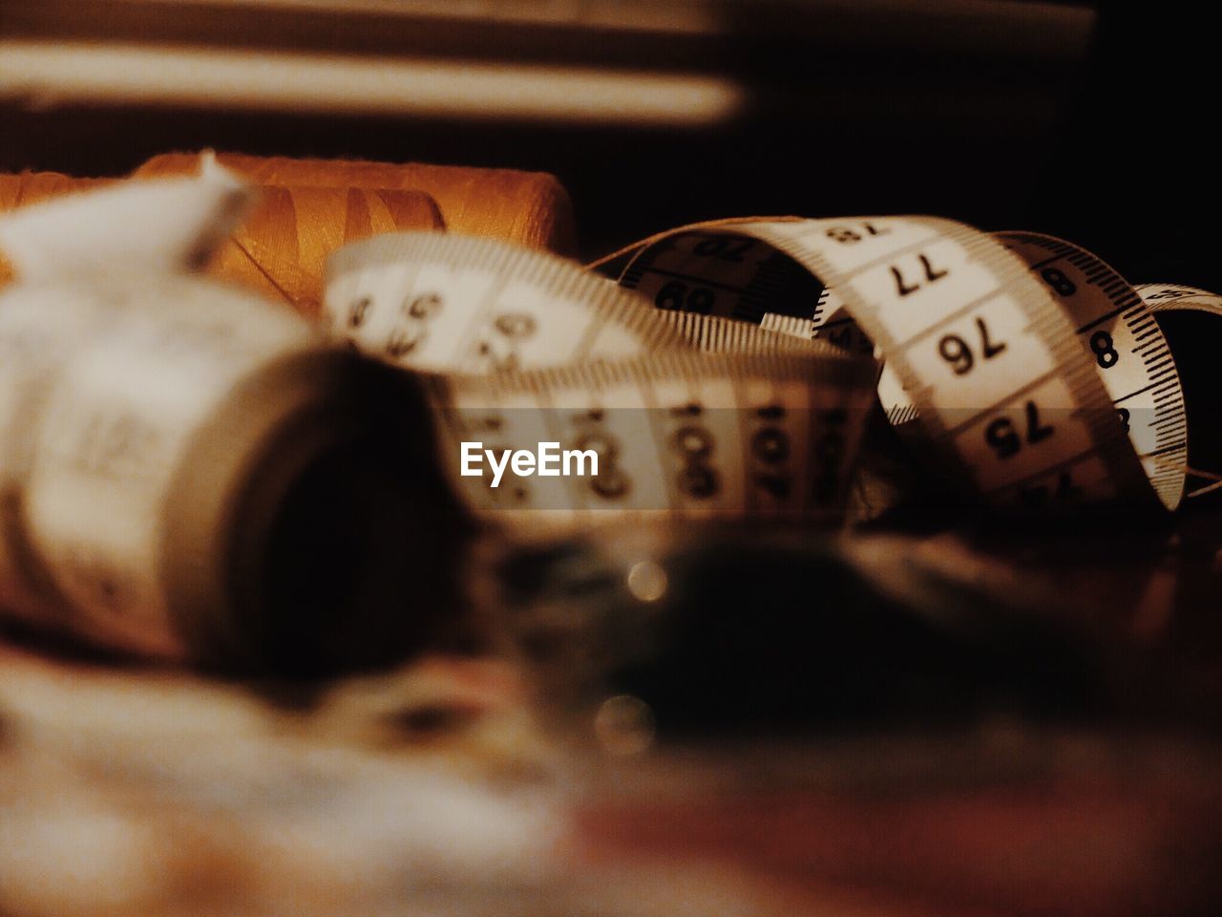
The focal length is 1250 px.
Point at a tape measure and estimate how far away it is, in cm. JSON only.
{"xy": [863, 290], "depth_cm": 15.6}
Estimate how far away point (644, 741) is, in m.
0.10
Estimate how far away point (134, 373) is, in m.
0.10
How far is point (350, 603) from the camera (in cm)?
10.3
